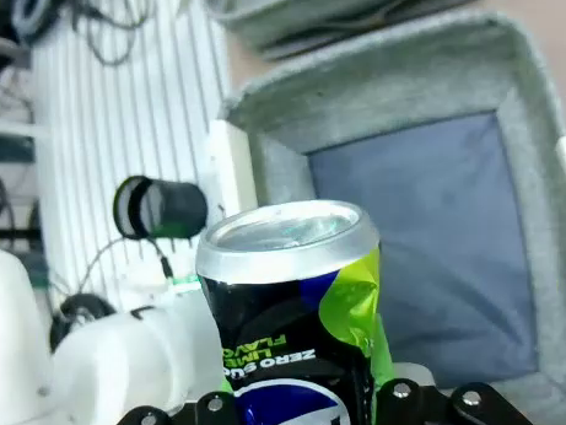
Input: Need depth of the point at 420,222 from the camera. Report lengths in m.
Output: Approx. 0.345m.
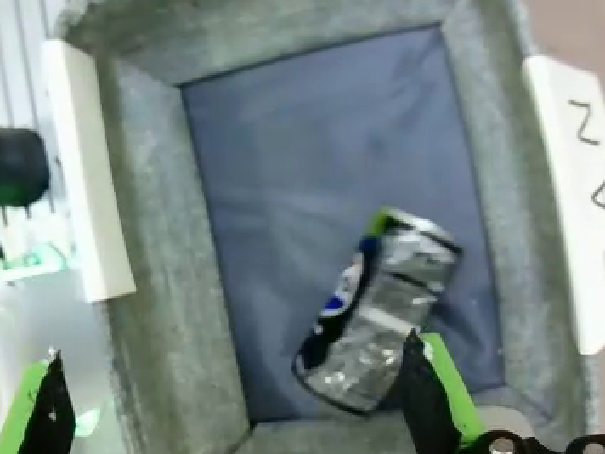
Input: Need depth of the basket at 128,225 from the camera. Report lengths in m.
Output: Approx. 0.331m.
